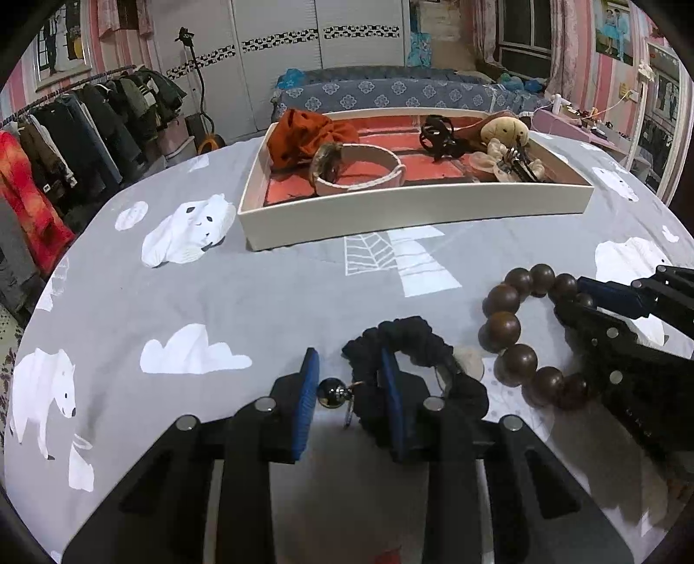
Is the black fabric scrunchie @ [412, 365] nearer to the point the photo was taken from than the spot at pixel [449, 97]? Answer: yes
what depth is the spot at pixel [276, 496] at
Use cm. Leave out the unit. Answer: 8.3
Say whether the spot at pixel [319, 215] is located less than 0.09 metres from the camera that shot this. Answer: no
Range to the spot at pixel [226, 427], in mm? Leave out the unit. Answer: 65
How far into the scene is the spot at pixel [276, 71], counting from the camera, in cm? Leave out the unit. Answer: 227.3
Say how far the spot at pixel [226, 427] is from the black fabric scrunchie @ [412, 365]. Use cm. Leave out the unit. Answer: 8.6
